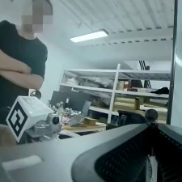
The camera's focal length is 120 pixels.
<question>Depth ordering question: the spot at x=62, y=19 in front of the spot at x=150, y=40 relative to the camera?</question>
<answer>Nope</answer>
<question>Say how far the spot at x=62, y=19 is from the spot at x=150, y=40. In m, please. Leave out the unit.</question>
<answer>2.28</answer>
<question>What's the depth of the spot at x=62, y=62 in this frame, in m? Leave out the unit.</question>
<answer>3.71</answer>
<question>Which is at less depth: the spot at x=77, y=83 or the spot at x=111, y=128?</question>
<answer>spot at x=111, y=128</answer>
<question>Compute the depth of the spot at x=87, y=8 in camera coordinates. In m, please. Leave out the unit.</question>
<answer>2.29</answer>
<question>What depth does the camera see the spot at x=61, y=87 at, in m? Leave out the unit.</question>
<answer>3.74</answer>
